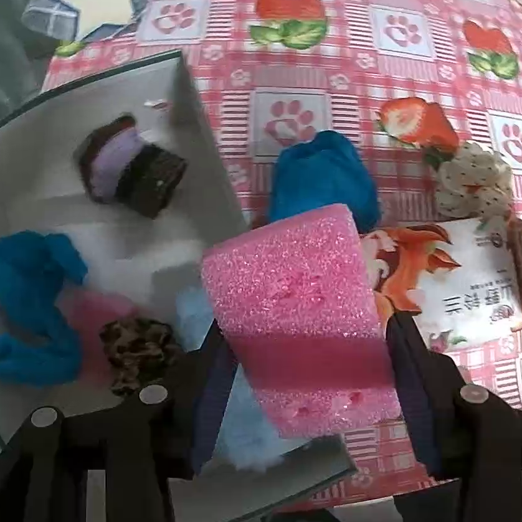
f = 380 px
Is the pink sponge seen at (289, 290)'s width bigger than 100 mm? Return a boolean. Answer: false
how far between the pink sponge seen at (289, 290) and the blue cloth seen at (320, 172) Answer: 178 mm
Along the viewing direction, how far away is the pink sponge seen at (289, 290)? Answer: 98 mm
